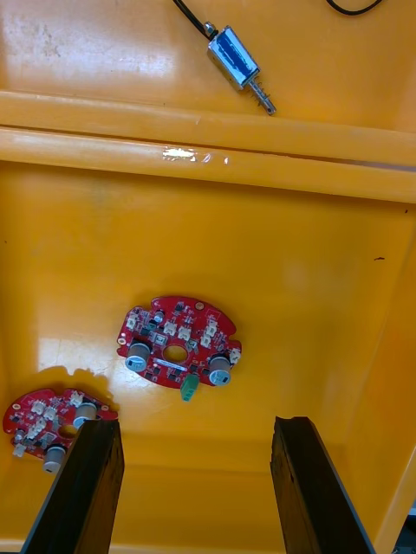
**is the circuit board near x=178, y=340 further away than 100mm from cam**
yes

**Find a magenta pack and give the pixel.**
I don't see a magenta pack.

